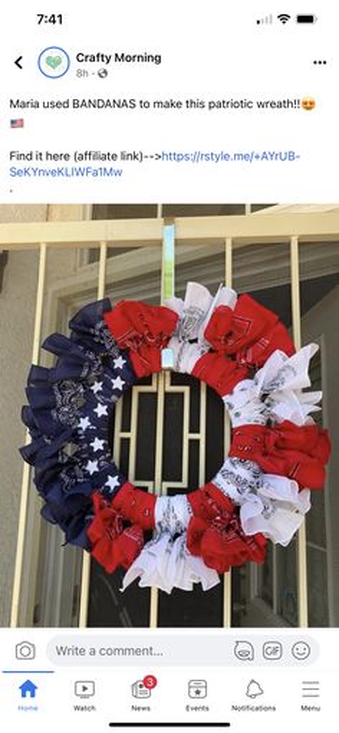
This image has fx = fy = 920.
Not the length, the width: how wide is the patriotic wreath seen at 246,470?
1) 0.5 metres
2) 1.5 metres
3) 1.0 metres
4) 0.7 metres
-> 1
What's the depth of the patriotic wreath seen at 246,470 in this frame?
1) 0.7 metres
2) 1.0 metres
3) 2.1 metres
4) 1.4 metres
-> 4
